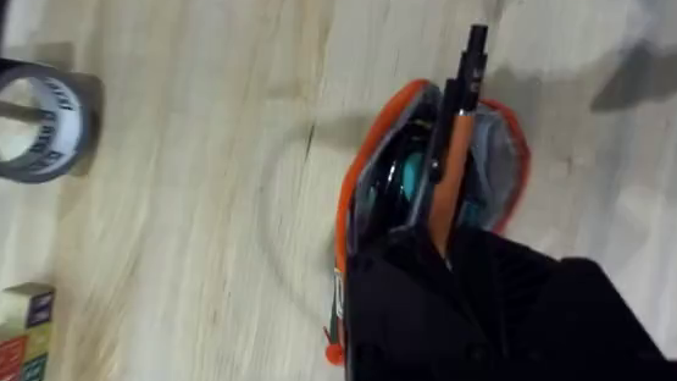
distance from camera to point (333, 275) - 37.8 cm
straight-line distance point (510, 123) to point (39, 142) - 38.9 cm
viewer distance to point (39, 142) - 39.3 cm
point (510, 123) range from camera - 29.0 cm
